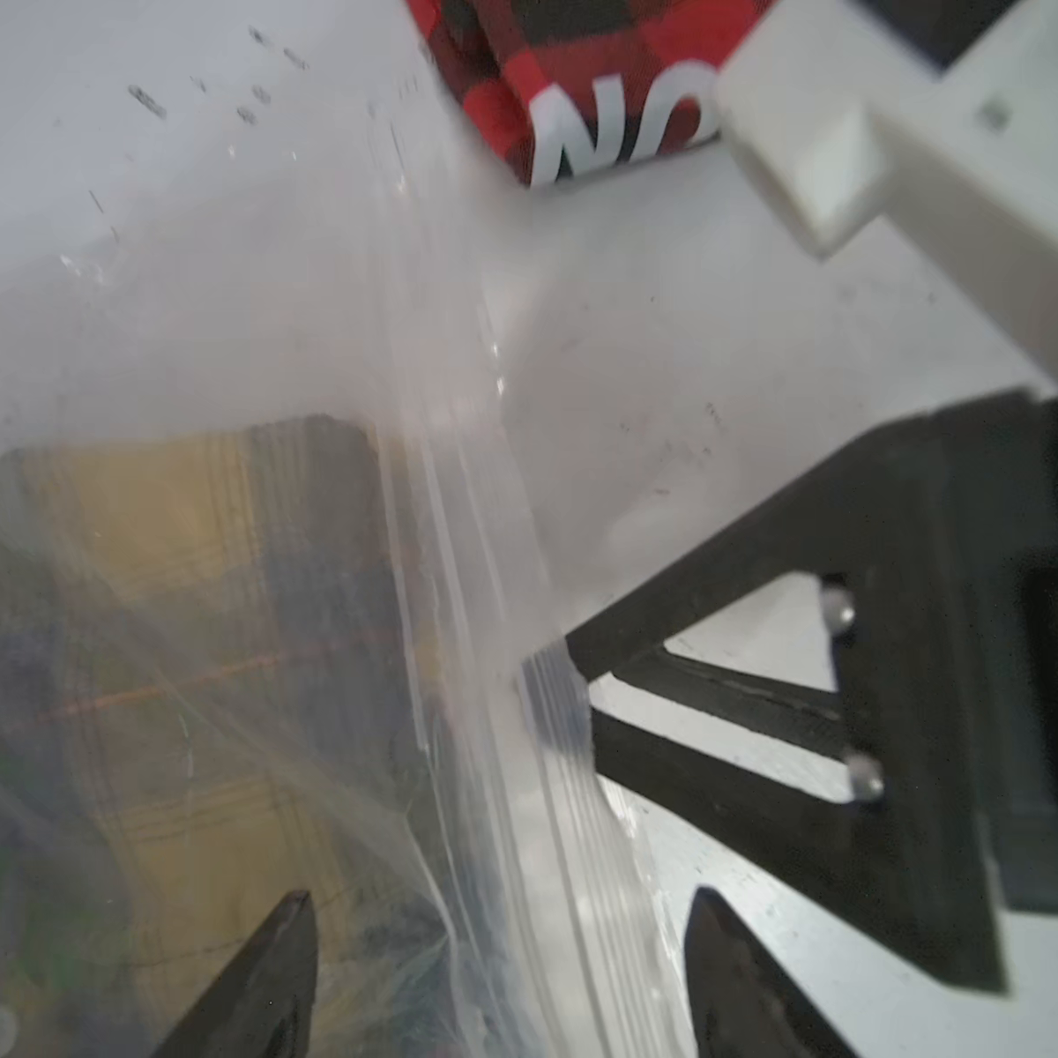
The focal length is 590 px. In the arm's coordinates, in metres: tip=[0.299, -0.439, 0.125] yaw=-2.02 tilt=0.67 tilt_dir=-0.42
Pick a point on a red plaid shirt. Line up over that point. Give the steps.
Red plaid shirt: at (563, 75)
Spot straight below the gripper: (459, 778)
Offset right in the picture ≈ 0.035 m
Offset up in the picture ≈ 0.206 m
Picture right, in the arm's axes = (cos(yaw), sin(yaw)) = (cos(-2.02), sin(-2.02)) = (-0.434, -0.901)
Picture up, in the arm's axes = (-sin(yaw), cos(yaw)) = (0.901, -0.434)
Move = offset right × picture right + offset up × picture up = 0.035 × (-0.434, -0.901) + 0.206 × (0.901, -0.434) = (0.170, -0.121) m
Target = tip + move = (0.299, -0.439) + (0.170, -0.121) = (0.469, -0.560) m
Length of the move = √(0.170² + (-0.121)²) = 0.209 m
Lined up before the move (within 0.02 m)? 0.209 ≥ 0.02, so no
